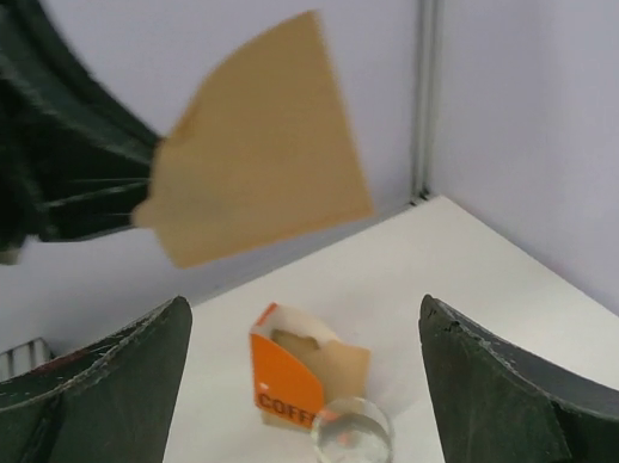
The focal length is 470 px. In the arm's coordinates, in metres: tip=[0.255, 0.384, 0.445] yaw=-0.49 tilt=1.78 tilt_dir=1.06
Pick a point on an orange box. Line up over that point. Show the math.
Orange box: pixel (305, 369)
Where the gripper would land: below the image
Error right in the image ≈ -0.027 m
Error up in the image ≈ 0.212 m
Image right, in the arm's axes = (cos(yaw), sin(yaw)) = (cos(-0.49), sin(-0.49)) = (0.882, -0.471)
Image up, in the arm's axes = (-sin(yaw), cos(yaw)) = (0.471, 0.882)
Move = error right × image right + error up × image up = -0.027 × (0.882, -0.471) + 0.212 × (0.471, 0.882) = (0.076, 0.200) m
Goal = tip + move = (0.255, 0.384) + (0.076, 0.200) = (0.331, 0.584) m
Distance to move = √(0.076² + 0.200²) = 0.214 m
Already lined up (within 0.02 m)? 0.214 ≥ 0.02, so no
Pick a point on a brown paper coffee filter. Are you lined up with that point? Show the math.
Brown paper coffee filter: pixel (257, 168)
Where the gripper would land: below the image
Error right in the image ≈ -0.022 m
Error up in the image ≈ 0.087 m
Image right, in the arm's axes = (cos(yaw), sin(yaw)) = (cos(-0.49), sin(-0.49)) = (0.882, -0.471)
Image up, in the arm's axes = (-sin(yaw), cos(yaw)) = (0.471, 0.882)
Move = error right × image right + error up × image up = -0.022 × (0.882, -0.471) + 0.087 × (0.471, 0.882) = (0.022, 0.087) m
Goal = tip + move = (0.255, 0.384) + (0.022, 0.087) = (0.277, 0.471) m
Distance to move = √(0.022² + 0.087²) = 0.090 m
Lined up (within 0.02 m)? 0.090 ≥ 0.02, so no
